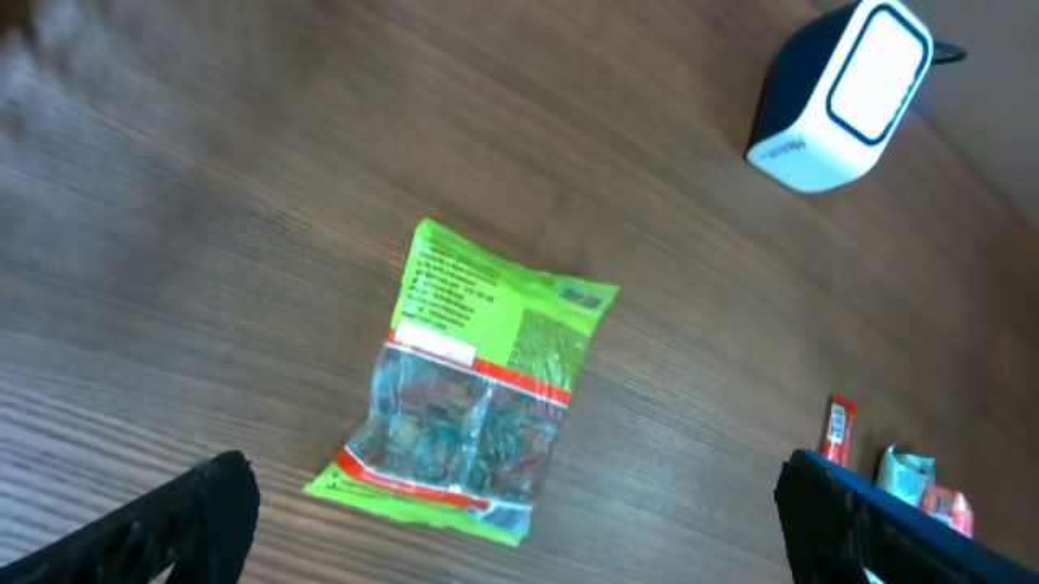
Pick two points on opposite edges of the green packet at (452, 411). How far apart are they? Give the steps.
True span ≈ 15.9 cm
Edges: (412, 521), (508, 262)
Apparent span = √((508 − 412)² + (521 − 262)²) = 276 px
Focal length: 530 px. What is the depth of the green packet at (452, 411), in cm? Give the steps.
Depth = focal length × true span ÷ apparent span = 530 × 15.9 ÷ 276 = 30.5 cm
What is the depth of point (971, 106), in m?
0.51
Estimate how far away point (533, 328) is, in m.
0.32
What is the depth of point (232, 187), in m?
0.27
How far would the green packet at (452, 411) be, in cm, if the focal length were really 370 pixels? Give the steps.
Depth = focal length × true span ÷ apparent span = 370 × 15.9 ÷ 276 = 21.3 cm
